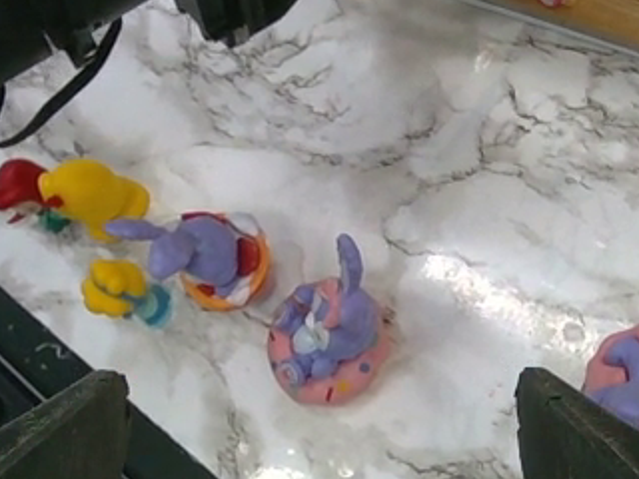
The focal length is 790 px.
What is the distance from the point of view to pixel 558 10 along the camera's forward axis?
384 mm

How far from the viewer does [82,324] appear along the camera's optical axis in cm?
46.6

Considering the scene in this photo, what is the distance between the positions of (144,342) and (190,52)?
186 mm

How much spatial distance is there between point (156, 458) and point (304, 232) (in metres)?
0.143

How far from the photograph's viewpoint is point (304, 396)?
0.365 meters

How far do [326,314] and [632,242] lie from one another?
0.455 feet

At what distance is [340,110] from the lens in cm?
43.7

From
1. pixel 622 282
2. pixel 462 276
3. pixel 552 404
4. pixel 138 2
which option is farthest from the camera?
pixel 462 276

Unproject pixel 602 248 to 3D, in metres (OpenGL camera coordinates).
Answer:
(0.127, -0.004, -0.347)

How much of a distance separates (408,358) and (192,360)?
0.123m

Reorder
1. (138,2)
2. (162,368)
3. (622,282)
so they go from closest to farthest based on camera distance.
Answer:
(138,2) → (622,282) → (162,368)

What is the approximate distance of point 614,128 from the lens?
364mm

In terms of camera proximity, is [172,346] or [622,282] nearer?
[622,282]

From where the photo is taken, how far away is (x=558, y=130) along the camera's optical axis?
376mm

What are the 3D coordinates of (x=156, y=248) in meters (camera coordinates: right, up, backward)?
(-0.067, -0.004, -0.326)

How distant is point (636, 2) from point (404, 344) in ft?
0.637

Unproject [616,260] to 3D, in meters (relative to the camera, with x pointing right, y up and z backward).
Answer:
(0.132, -0.009, -0.342)

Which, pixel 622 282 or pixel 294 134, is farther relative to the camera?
pixel 294 134

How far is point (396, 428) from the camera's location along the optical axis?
0.360 meters

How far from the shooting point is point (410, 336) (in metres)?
0.373

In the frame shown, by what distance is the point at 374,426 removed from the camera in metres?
0.364

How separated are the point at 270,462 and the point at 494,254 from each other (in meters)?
0.148

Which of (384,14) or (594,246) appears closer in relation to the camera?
(594,246)
